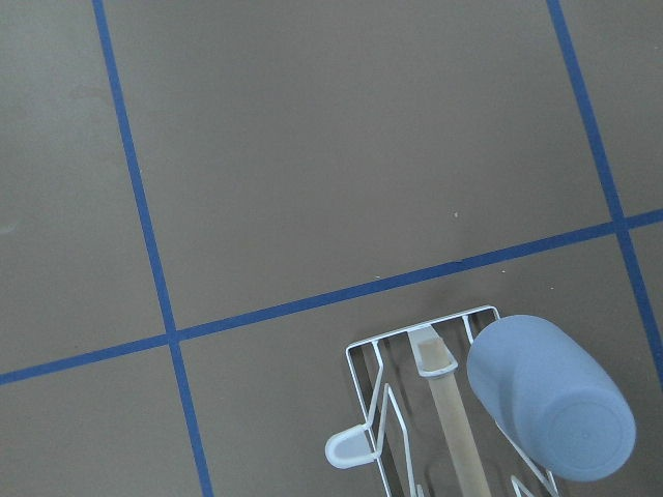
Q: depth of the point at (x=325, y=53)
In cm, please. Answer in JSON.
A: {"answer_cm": 43.6}
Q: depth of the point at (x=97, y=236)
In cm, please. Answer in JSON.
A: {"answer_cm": 46.0}
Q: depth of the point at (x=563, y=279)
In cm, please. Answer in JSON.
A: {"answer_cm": 40.2}
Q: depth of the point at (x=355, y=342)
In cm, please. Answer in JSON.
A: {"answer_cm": 42.1}
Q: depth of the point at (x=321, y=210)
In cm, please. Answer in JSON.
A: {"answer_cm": 43.2}
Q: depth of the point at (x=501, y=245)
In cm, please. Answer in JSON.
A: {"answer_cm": 40.9}
